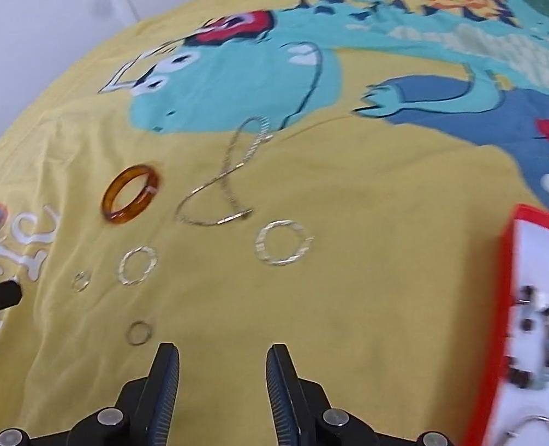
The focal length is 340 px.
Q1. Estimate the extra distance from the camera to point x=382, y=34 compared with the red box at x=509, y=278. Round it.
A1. approx. 29 centimetres

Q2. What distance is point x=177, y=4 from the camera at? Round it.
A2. approx. 162 centimetres

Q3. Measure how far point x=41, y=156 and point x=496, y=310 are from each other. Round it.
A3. approx. 61 centimetres

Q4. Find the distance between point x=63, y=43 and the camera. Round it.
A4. approx. 148 centimetres

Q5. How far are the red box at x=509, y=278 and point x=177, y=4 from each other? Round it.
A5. approx. 208 centimetres

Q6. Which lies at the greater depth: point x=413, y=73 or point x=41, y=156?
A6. point x=41, y=156

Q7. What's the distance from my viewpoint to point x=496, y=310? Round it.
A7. approx. 18 centimetres

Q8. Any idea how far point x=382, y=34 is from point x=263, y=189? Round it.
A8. approx. 38 centimetres

